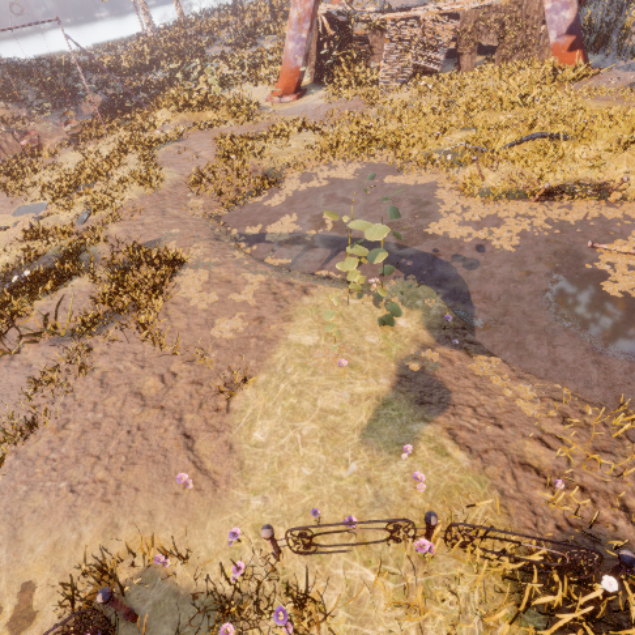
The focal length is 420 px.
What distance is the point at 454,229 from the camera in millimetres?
12442

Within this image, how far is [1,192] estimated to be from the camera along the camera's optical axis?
19.4m

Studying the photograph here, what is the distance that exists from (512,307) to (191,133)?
1873 cm

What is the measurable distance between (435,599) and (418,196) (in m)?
12.0

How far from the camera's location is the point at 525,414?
24.4ft

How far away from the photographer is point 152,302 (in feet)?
33.6

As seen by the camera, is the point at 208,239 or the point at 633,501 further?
the point at 208,239

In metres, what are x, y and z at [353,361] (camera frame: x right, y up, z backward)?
(0.70, -0.87, -8.51)

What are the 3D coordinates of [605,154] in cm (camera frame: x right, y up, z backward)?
(860, 490, -1273)

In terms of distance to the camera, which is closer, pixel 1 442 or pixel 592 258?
pixel 1 442

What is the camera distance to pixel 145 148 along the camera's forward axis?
19.4 m

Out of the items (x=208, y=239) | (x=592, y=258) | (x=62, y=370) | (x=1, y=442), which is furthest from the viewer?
(x=208, y=239)

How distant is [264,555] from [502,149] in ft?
46.0

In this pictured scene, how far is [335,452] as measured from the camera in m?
6.91

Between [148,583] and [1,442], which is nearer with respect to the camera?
[148,583]

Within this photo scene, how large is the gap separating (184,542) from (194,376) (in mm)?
3213

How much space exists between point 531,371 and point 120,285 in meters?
10.0

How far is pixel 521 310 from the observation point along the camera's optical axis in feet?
31.6

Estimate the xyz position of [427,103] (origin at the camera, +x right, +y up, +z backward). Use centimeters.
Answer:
(524, 1024, -1980)

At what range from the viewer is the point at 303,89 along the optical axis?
25.5m

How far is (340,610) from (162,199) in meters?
14.6

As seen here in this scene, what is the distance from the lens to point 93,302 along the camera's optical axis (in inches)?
433

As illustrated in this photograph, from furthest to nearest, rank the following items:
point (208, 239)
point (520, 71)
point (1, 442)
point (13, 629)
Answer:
point (520, 71)
point (208, 239)
point (1, 442)
point (13, 629)
